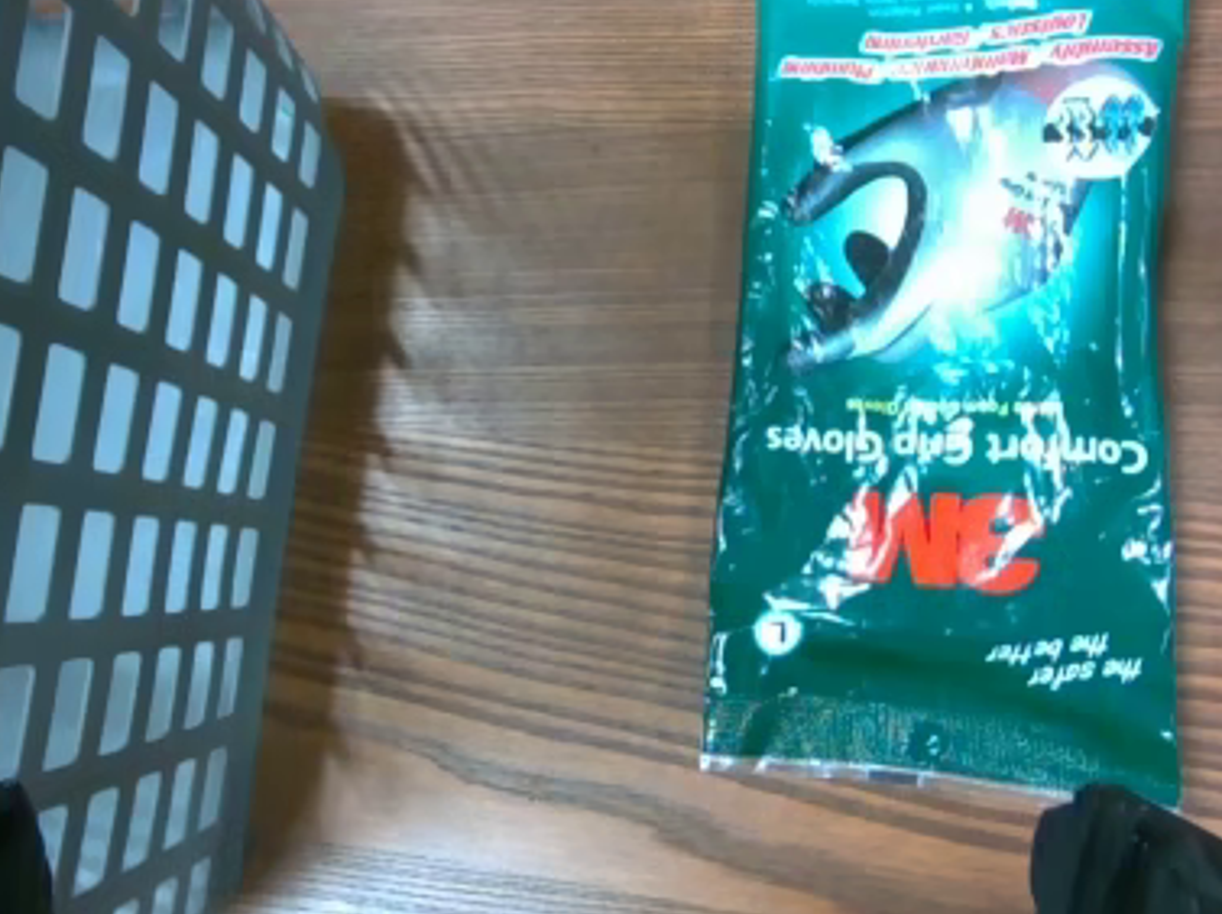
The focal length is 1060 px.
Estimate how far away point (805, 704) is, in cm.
33.6
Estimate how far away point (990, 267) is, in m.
0.34
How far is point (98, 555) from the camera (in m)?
0.26
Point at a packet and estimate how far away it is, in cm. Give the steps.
Pixel: (948, 526)
Edge pixels: (739, 341), (1154, 348)
Size in pixels = √((1154 − 739)² + (348 − 341)²) = 415 px
Physical size ≈ 12.6 cm
Depth = focal length × physical size / size in pixels = 1060 × 12.6 / 415 = 32.2 cm
